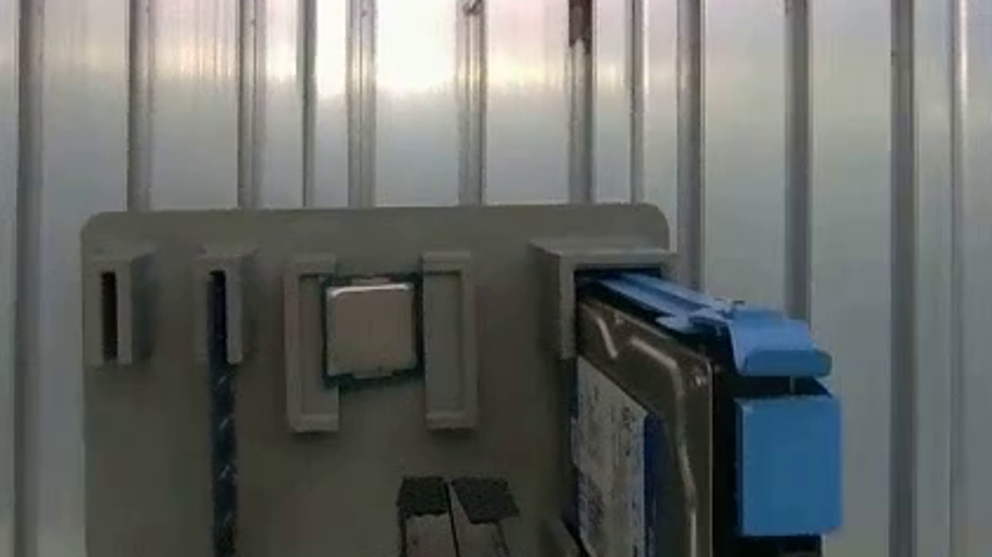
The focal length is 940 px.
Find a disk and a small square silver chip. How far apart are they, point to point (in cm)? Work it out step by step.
Disk: at (631, 443), depth ≈ 23.6 cm
Small square silver chip: at (370, 327), depth ≈ 31.9 cm
Offset in the image plane ≈ 6.9 cm
Depth offset = 31.9 - 23.6 = 8.3 cm
Distance = √(offset in the image plane² + depth offset²) = √(6.9² + 8.3²) = 10.8 cm
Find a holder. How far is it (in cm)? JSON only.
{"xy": [186, 527], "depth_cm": 32.5}
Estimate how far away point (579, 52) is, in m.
0.349
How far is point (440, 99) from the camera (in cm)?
34.0
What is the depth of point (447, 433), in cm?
32.7
